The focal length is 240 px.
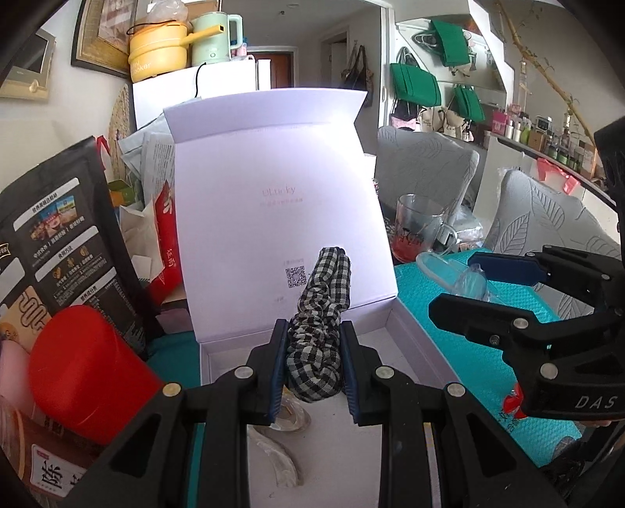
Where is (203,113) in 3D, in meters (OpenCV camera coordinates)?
(-0.111, -0.156, 0.194)

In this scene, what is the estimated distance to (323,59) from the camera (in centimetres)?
213.2

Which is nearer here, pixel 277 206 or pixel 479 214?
pixel 277 206

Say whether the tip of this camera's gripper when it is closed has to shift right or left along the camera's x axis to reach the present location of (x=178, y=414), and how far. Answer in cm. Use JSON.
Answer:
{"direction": "left", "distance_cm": 3.9}

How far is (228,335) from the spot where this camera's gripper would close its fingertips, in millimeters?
121

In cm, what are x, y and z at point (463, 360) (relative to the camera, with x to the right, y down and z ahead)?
(19.1, 12.0, 24.0)

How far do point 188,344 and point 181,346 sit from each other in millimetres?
11

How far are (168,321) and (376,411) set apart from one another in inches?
11.28

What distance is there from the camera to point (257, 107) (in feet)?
0.69

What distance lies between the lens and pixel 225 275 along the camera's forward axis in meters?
0.22

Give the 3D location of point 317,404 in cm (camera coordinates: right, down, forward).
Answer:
(0.7, 14.0, 21.2)

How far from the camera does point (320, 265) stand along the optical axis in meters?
0.14

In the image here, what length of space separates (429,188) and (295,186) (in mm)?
624

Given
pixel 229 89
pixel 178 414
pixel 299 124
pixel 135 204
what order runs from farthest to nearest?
1. pixel 229 89
2. pixel 135 204
3. pixel 299 124
4. pixel 178 414

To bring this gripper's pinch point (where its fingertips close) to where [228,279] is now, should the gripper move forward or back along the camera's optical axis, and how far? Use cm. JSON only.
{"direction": "forward", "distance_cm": 8.9}

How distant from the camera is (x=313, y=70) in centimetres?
234.2

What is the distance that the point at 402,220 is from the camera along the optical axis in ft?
1.20

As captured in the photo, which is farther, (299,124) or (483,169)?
(483,169)

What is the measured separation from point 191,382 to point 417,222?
15.14 inches

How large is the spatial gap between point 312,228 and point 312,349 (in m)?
0.16

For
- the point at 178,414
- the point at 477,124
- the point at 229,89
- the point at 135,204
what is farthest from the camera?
the point at 477,124

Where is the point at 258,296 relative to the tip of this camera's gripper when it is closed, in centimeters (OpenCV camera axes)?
(-5.0, -0.4, 9.3)

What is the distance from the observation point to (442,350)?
25.7cm

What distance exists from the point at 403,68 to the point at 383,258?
5.930ft

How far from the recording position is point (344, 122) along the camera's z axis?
0.26 m

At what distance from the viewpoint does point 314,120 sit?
248 mm
